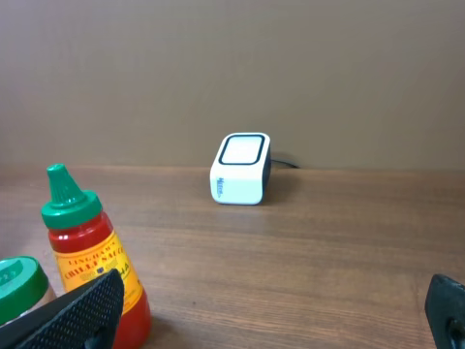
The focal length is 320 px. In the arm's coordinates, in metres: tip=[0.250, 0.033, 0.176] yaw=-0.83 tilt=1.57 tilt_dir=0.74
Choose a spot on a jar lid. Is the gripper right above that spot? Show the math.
Jar lid: pixel (8, 285)
Where the gripper would land: below the image
Offset right in the image ~ -0.233 m
Offset up in the image ~ 0.128 m
Image right, in the arm's axes = (cos(yaw), sin(yaw)) = (cos(-0.83), sin(-0.83)) = (0.675, -0.738)
Image up, in the arm's axes = (-sin(yaw), cos(yaw)) = (0.738, 0.675)
Move = offset right * image right + offset up * image up = -0.233 * (0.675, -0.738) + 0.128 * (0.738, 0.675) = (-0.063, 0.258) m
Goal = tip + move = (0.250, 0.033) + (-0.063, 0.258) = (0.187, 0.291) m
Length of the move = sqrt((-0.063)**2 + 0.258**2) = 0.266 m
Lined up (within 0.02 m)? 0.266 >= 0.02, so no
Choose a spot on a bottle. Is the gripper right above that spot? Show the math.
Bottle: pixel (89, 252)
Where the gripper would land: below the image
Offset right in the image ~ -0.149 m
Offset up in the image ~ 0.123 m
Image right, in the arm's axes = (cos(yaw), sin(yaw)) = (cos(-0.83), sin(-0.83)) = (0.675, -0.738)
Image up, in the arm's axes = (-sin(yaw), cos(yaw)) = (0.738, 0.675)
Move = offset right * image right + offset up * image up = -0.149 * (0.675, -0.738) + 0.123 * (0.738, 0.675) = (-0.010, 0.193) m
Goal = tip + move = (0.250, 0.033) + (-0.010, 0.193) = (0.240, 0.226) m
Length of the move = sqrt((-0.010)**2 + 0.193**2) = 0.193 m
Lined up (within 0.02 m)? 0.193 >= 0.02, so no
